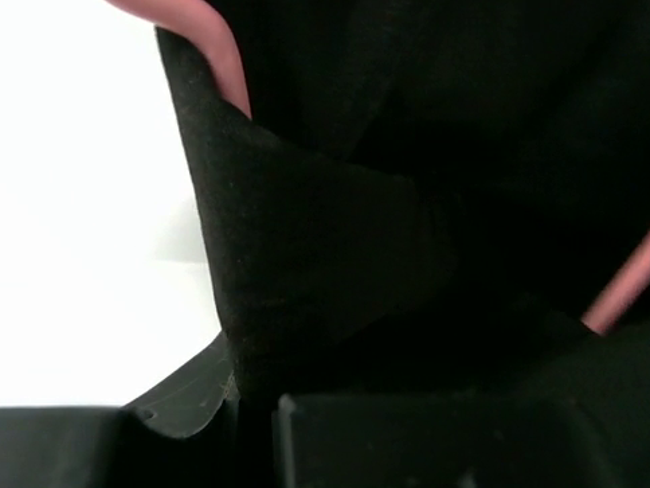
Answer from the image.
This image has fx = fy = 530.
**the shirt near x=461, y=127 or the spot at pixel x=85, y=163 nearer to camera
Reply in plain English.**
That would be the shirt near x=461, y=127.

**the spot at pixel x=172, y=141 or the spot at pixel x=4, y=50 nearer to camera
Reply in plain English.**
That would be the spot at pixel x=4, y=50.

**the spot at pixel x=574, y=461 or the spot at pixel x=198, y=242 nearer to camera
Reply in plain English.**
That would be the spot at pixel x=574, y=461.

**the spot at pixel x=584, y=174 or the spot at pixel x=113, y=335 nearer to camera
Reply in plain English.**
That would be the spot at pixel x=584, y=174.

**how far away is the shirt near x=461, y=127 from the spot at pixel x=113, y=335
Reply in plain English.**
Close to 52.6 cm.

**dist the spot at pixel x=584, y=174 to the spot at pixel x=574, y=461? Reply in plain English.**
Estimated: 12.3 cm.

